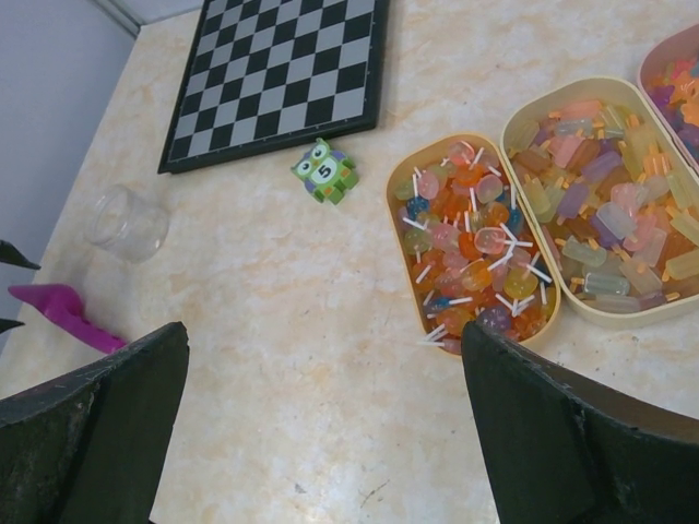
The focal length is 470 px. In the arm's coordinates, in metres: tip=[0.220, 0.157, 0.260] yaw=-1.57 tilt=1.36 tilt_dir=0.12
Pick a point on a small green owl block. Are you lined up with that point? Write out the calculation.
Small green owl block: pixel (324, 169)
Going straight down, the gripper lands at: (490, 424)
Offset right in the image ≈ -0.127 m
Offset up in the image ≈ 0.259 m
Image right, in the arm's axes = (cos(yaw), sin(yaw)) = (cos(-1.57), sin(-1.57)) = (0.001, -1.000)
Image up, in the arm's axes = (-sin(yaw), cos(yaw)) = (1.000, 0.001)
Move = offset right · image right + offset up · image up = -0.127 · (0.001, -1.000) + 0.259 · (1.000, 0.001) = (0.259, 0.127) m
New position = tip + move = (0.220, 0.157) + (0.259, 0.127) = (0.479, 0.284) m
Distance to move = √(0.259² + 0.127²) = 0.288 m
Lined up (within 0.02 m)? 0.288 ≥ 0.02, so no
